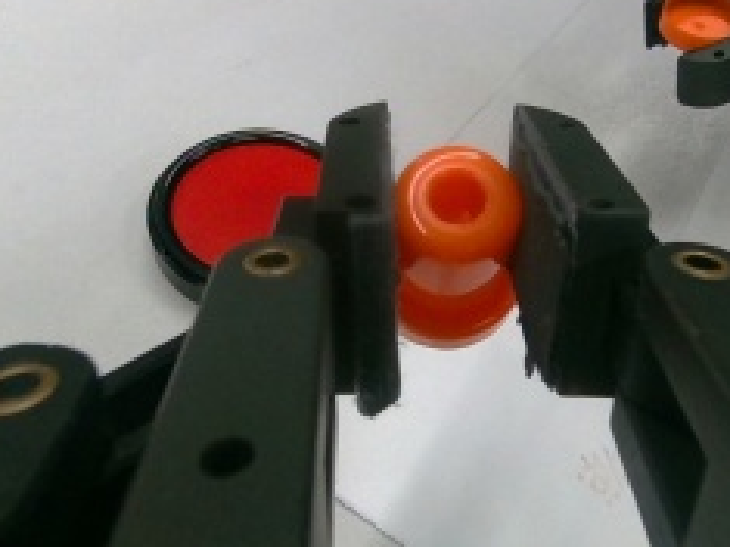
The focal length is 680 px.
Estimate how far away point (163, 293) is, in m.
0.200
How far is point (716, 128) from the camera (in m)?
0.298
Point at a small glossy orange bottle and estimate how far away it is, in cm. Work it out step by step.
Position in the image: (455, 188)
Edges: (458, 147), (458, 346)
Apparent size = 346 − 147 = 199 px
True size ≈ 3.2 cm
Depth = focal length × true size / apparent size = 680 × 3.2 / 199 = 10.9 cm
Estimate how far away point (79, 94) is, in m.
0.246
